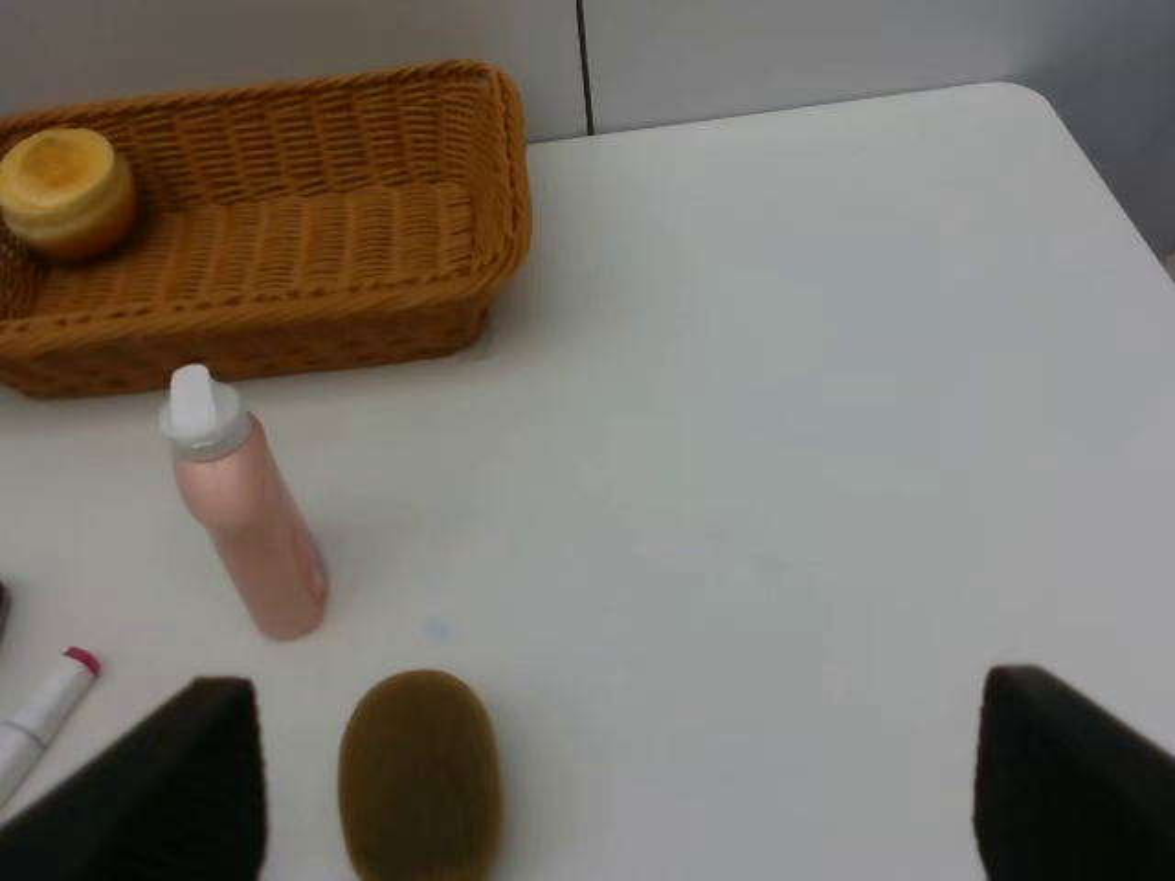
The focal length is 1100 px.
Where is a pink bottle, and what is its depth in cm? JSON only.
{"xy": [248, 524], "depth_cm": 38.8}
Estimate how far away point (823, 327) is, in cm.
53.5
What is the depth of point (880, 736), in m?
0.396
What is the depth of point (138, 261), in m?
0.612
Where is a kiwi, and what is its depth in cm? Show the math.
Position in the image: (419, 773)
Opposite edges: (338, 775), (502, 775)
Span in pixels = 502 − 338 = 164 px
True span ≈ 5.4 cm
Depth = focal length × true span / span in pixels = 1100 × 5.4 / 164 = 36.2 cm
